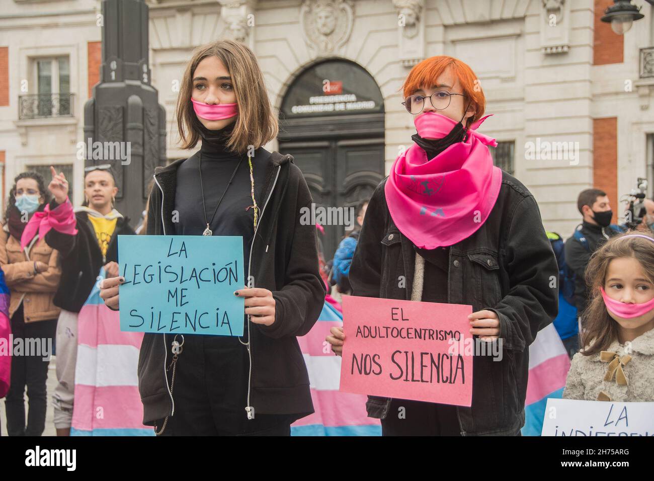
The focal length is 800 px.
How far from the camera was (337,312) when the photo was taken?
17.7 feet

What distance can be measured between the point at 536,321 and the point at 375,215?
0.70 m

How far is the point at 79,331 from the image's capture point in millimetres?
5543

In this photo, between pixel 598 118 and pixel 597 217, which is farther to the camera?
pixel 598 118

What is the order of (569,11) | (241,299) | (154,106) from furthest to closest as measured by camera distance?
1. (569,11)
2. (154,106)
3. (241,299)

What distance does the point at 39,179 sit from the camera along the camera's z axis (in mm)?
6438

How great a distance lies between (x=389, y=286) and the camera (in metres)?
2.83

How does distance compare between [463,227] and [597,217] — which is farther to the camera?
[597,217]

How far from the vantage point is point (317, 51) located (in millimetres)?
17344

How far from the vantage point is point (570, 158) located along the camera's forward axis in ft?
50.6

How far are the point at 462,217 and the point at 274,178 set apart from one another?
664mm

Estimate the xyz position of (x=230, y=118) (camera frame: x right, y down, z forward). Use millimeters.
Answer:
(-347, -435, 2852)

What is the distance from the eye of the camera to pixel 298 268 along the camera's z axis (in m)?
2.83

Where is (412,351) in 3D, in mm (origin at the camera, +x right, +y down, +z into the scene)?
(296, 385, 2746)

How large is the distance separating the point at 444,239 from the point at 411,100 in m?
0.52

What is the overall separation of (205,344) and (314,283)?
445mm

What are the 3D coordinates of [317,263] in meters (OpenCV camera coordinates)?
(-0.03, 0.08, 2.86)

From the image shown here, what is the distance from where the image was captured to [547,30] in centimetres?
1554

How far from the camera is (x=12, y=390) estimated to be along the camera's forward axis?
594cm

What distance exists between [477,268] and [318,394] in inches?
105

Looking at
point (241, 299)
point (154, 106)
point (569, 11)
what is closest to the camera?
point (241, 299)

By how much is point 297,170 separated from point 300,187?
0.07m

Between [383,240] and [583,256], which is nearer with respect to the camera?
[383,240]
